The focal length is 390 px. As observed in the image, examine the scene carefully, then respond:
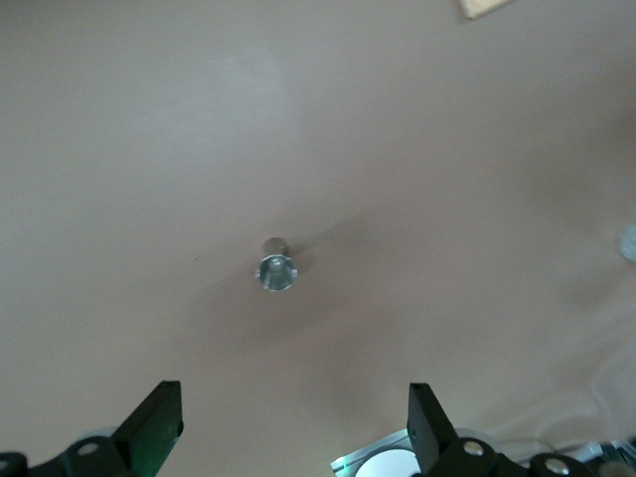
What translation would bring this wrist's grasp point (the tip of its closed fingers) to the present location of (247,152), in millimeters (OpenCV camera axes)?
(-95, -192, 388)

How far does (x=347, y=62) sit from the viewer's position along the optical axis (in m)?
0.542

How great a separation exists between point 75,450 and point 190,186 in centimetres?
48.6

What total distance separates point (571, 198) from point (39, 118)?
0.810 metres

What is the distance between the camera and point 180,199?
554 millimetres

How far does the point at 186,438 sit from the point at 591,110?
855mm

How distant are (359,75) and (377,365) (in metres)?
0.468

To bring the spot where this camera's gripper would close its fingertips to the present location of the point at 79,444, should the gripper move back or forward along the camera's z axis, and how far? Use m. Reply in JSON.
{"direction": "back", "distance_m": 0.060}

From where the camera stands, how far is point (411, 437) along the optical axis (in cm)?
14.5

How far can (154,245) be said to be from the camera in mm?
564

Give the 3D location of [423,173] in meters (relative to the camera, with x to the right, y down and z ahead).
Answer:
(0.159, -0.107, 0.596)

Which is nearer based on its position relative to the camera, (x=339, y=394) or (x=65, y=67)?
(x=65, y=67)

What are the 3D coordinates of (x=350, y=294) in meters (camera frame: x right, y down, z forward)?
(0.047, 0.084, 0.627)

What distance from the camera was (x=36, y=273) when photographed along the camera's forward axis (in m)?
0.549

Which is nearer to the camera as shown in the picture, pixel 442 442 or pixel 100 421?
pixel 442 442

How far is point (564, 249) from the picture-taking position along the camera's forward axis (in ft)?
2.177

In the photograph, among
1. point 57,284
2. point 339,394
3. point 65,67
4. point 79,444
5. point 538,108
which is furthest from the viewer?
point 339,394

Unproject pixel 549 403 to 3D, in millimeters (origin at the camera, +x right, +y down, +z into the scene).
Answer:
(440, 312, 737)

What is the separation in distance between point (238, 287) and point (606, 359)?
2.320ft

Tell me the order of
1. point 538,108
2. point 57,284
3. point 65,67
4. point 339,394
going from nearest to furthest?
point 65,67
point 57,284
point 538,108
point 339,394

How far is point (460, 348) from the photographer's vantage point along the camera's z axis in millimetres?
680

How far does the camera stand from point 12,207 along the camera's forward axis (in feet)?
1.719

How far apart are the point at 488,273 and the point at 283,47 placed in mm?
482

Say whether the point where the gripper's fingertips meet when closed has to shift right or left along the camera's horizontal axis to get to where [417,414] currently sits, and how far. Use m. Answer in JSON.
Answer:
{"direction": "right", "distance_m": 0.045}

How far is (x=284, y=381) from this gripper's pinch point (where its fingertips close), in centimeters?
51.5

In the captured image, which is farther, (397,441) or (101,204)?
(397,441)

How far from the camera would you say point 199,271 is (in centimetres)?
58.3
